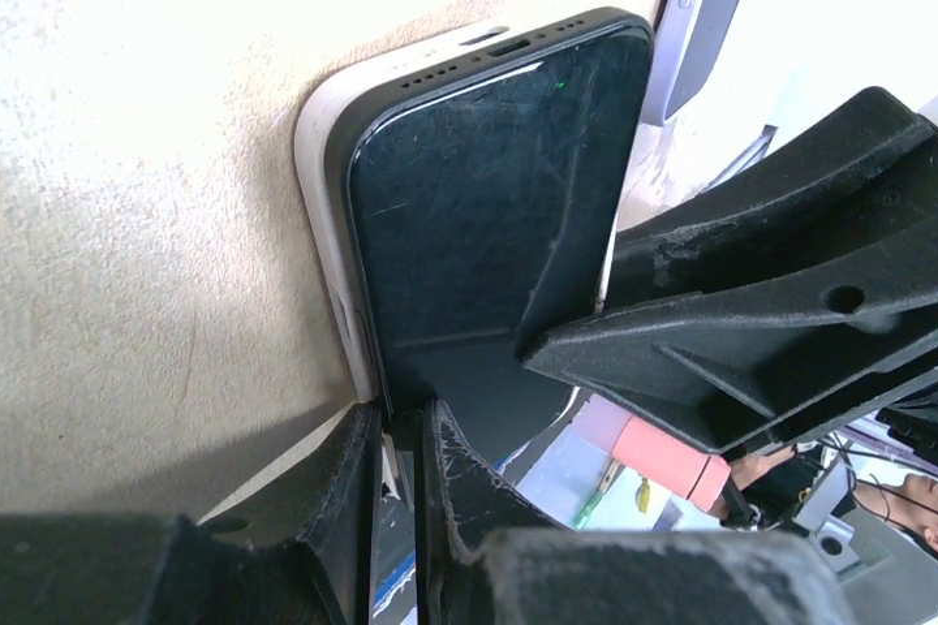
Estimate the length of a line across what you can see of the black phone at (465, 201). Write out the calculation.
Actual size ≈ 8.4 cm
Endpoints: (418, 406), (503, 41)
Size in the image = √((503 - 418)² + (406 - 41)²) = 375 px
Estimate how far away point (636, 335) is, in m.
0.15
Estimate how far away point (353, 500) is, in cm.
8.5
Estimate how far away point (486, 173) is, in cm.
10.8
